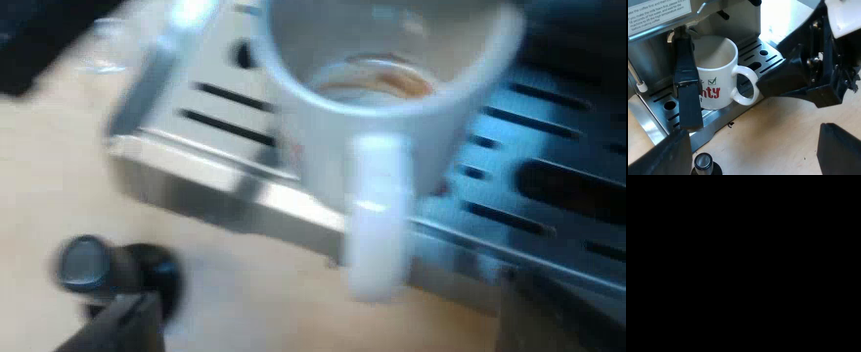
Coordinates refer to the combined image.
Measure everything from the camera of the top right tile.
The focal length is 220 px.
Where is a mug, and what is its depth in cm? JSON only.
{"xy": [715, 69], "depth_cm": 30.1}
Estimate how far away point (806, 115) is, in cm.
44.6
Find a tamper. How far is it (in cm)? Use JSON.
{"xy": [703, 162], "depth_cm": 29.8}
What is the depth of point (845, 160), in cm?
9.2
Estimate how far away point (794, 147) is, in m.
0.398
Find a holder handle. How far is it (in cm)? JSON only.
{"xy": [686, 87], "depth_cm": 21.7}
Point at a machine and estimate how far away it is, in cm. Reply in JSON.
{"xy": [737, 20], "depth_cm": 44.0}
